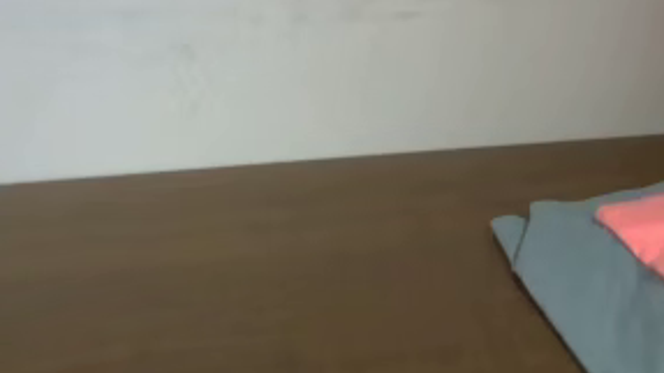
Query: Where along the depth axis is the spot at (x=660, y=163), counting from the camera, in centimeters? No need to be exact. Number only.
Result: 57
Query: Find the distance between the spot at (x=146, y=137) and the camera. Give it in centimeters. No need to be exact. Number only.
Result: 63
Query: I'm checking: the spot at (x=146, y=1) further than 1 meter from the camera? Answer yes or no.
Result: no
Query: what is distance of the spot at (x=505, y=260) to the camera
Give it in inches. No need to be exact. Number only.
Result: 18
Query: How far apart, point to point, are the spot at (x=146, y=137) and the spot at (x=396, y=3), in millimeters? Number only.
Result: 223
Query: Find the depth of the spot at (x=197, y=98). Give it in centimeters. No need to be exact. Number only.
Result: 61
